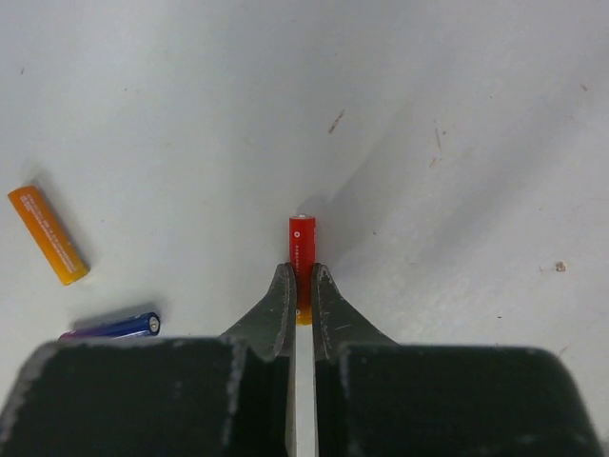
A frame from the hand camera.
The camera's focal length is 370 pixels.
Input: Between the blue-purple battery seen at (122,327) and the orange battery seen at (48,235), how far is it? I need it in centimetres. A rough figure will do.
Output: 5
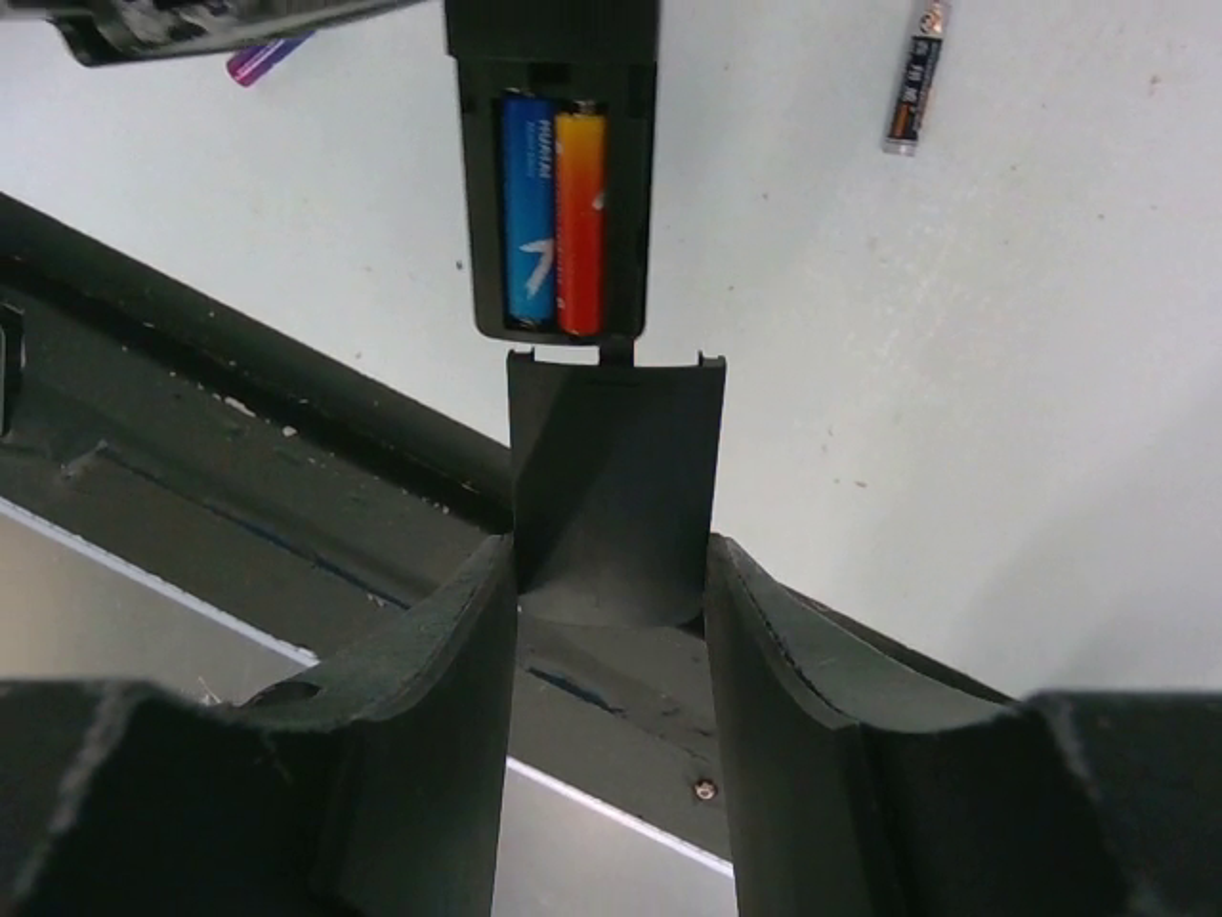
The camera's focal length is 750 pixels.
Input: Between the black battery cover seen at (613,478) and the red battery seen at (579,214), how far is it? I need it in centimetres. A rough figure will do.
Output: 5
